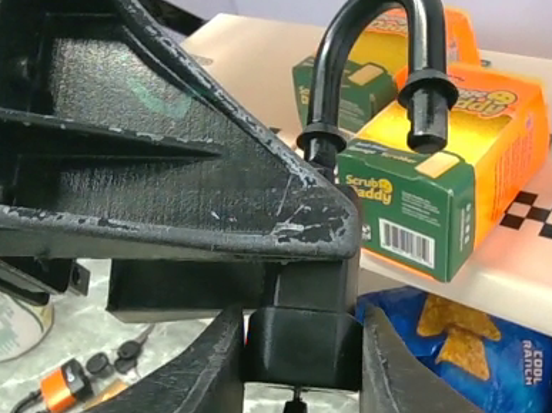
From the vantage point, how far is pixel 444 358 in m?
0.409

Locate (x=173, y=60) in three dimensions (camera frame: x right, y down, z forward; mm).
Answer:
(-23, -33, 133)

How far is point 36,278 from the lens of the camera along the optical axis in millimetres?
148

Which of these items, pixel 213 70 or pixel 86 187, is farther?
pixel 213 70

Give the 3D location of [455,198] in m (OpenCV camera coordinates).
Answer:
(0.089, -0.004, 0.271)

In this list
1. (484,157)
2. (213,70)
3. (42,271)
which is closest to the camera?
(42,271)

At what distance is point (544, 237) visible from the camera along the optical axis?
32.1 cm

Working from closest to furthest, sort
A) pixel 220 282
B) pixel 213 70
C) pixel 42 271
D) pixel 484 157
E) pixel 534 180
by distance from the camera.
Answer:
pixel 42 271
pixel 220 282
pixel 484 157
pixel 534 180
pixel 213 70

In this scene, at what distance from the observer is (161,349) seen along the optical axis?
614 mm

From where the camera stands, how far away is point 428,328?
43.8 cm

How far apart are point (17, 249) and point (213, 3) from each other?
83.0cm

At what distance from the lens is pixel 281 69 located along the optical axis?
0.541 meters

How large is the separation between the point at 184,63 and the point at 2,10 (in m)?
0.038

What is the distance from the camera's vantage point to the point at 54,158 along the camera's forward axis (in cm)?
12.9

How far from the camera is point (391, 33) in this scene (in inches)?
15.28

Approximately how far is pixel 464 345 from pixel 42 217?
14.68 inches

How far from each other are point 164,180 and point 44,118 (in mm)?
27

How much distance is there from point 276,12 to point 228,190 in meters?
0.785

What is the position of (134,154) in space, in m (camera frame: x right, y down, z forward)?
(-0.031, -0.011, 0.128)

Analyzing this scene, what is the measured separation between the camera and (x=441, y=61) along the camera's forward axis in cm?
12.8

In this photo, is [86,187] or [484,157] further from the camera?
[484,157]

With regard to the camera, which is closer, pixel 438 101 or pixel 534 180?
pixel 438 101

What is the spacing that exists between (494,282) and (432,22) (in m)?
0.210
